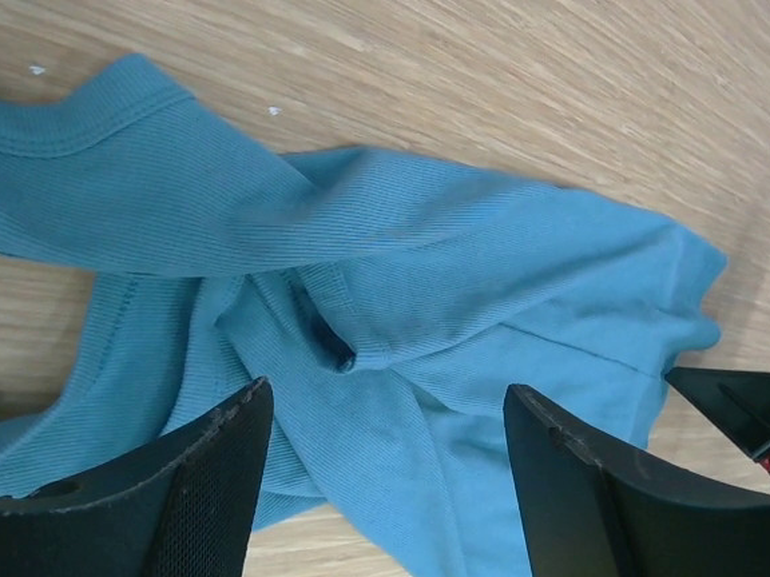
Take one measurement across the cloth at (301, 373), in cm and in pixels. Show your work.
Real size ≈ 18.4 cm
Edges: (258, 529), (365, 148)
Size in the image = √((365 - 258)² + (529 - 148)²) = 396 px
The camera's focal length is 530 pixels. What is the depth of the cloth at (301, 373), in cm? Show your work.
Depth = focal length · real size / size in the image = 530 · 18.4 / 396 = 24.6 cm
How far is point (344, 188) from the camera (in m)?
0.218
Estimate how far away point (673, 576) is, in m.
0.061
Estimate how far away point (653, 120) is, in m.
0.341
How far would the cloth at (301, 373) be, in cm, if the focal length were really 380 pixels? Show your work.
Depth = focal length · real size / size in the image = 380 · 18.4 / 396 = 17.7 cm
